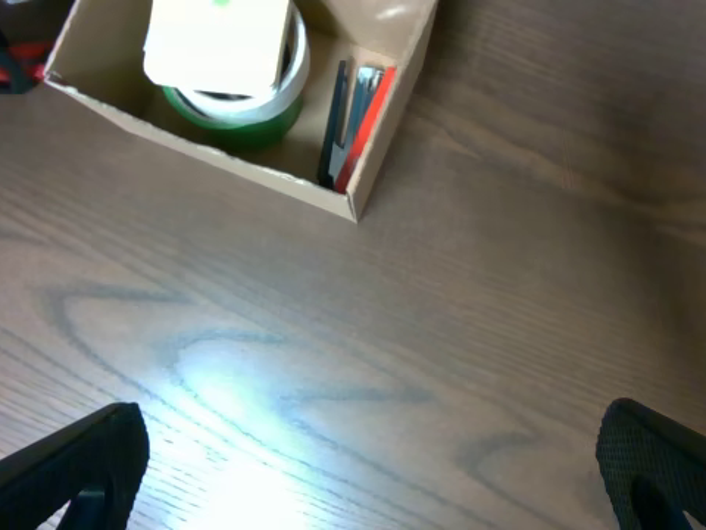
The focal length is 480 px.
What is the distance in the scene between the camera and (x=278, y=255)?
36.1 cm

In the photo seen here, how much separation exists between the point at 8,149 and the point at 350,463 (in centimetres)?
35.4

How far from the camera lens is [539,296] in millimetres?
351

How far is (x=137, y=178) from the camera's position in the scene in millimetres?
369

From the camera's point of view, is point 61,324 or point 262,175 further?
point 61,324

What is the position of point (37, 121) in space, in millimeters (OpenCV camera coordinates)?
(-244, -111, 374)

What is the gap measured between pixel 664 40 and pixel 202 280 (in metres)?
0.401

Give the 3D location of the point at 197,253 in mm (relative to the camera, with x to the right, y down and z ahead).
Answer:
(-116, -8, 363)

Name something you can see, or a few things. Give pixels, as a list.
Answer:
- box [322,189]

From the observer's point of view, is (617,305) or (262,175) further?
(617,305)

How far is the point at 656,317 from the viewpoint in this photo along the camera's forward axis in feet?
1.136

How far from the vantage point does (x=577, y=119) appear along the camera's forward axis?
0.358m

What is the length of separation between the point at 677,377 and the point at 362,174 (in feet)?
0.917

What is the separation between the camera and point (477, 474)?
1.132 ft

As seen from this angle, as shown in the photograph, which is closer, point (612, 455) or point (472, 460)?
point (612, 455)

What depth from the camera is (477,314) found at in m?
0.352

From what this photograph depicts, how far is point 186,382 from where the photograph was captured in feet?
1.173

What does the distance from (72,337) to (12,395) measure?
0.061m
